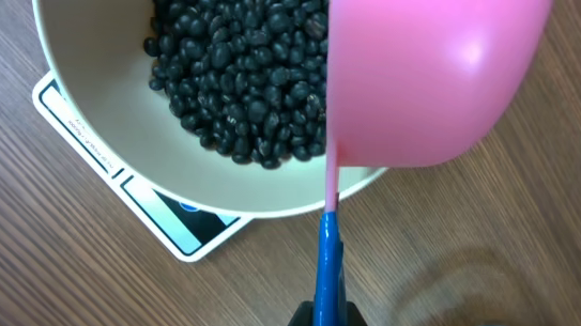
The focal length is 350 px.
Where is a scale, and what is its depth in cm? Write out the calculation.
Position in the image: (190, 230)
Opposite edges: (38, 111), (220, 242)
Apparent size = √((220 - 38)² + (242 - 111)²) = 224 px
True size ≈ 14.3 cm
Distance from the camera = focal length · true size / apparent size = 350 · 14.3 / 224 = 22.3 cm
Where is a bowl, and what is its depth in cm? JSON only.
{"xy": [93, 31], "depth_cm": 15.6}
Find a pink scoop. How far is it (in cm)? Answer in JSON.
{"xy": [431, 57], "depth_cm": 7.7}
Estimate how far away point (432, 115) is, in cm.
8.4
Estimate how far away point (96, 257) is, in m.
0.26
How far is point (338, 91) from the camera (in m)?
0.08
